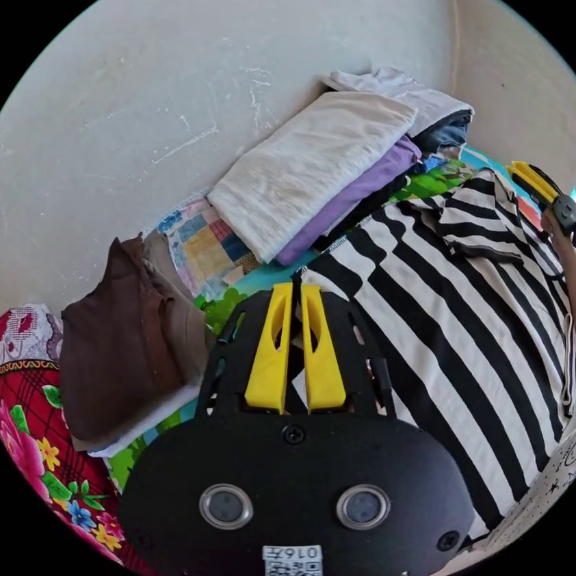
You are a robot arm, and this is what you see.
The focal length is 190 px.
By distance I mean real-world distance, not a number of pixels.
Q1. Judging from the image, how far is the spot at pixel column 275, row 215 from the spot at pixel column 403, row 124?
A1. 43.0 centimeters

Q2. Could you tell me how far apart the spot at pixel column 449, row 367 and the spot at pixel column 397, row 348 really are?
A2. 10.4 centimeters

Q3. Does the spot at pixel column 157, row 415 lie farther from the camera than the spot at pixel column 449, row 367?
A3. Yes

Q4. hey which is further back, the spot at pixel column 236, row 392 or the spot at pixel column 275, row 215
A4. The spot at pixel column 275, row 215

Q5. camera to the spot at pixel column 350, row 150 distance pls
A5. 33.5 centimeters

Q6. What's the camera's distance to the spot at pixel column 397, row 348?
A6. 27.2 centimeters

